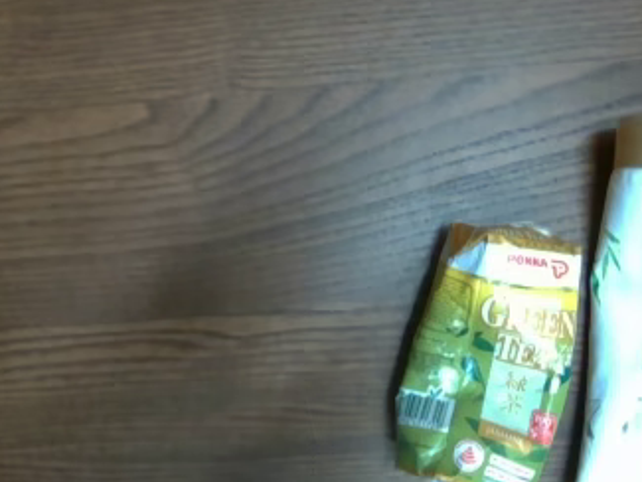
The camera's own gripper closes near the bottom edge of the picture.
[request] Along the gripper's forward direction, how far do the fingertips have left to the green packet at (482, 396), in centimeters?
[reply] 17.4 centimeters
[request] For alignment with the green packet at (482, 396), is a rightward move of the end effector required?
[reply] yes
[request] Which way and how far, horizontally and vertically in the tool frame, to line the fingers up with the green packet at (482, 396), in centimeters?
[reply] right: 8.6 centimeters, down: 13.5 centimeters
